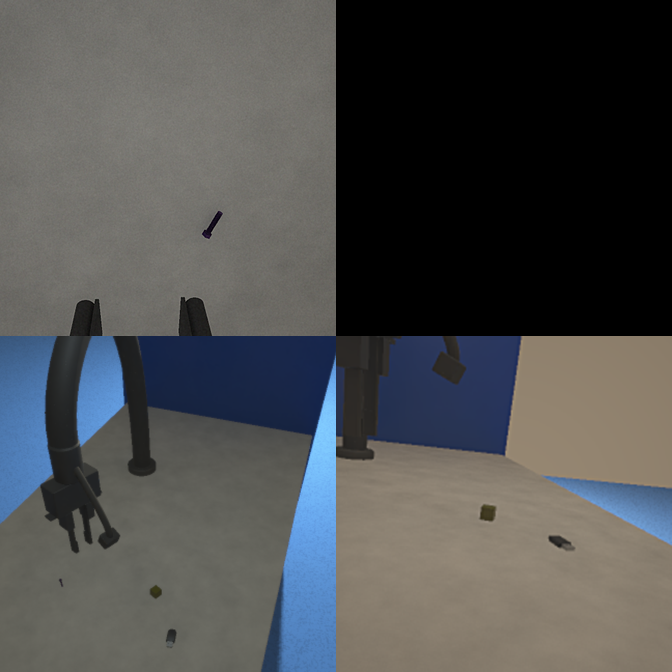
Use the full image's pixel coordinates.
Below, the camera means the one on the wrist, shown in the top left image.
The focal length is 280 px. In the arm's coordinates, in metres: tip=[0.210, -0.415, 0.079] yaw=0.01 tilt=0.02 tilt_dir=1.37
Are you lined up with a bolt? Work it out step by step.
Bolt: at (212, 225)
Where the gripper would land: (137, 193)
Offset right in the image ≈ 0.054 m
Offset up in the image ≈ -0.026 m
Image right, in the arm's axes = (cos(yaw), sin(yaw)) = (cos(0.01), sin(0.01)) = (1.000, 0.010)
Image up, in the arm's axes = (-sin(yaw), cos(yaw)) = (-0.010, 1.000)
Move = offset right × image right + offset up × image up = 0.054 × (1.000, 0.010) + (-0.026) × (-0.010, 1.000) = (0.054, -0.025) m
Goal = tip + move = (0.210, -0.415) + (0.054, -0.025) = (0.264, -0.440) m
Length of the move = √(0.054² + (-0.025)²) = 0.060 m
Lined up (within 0.02 m)? 0.060 ≥ 0.02, so no
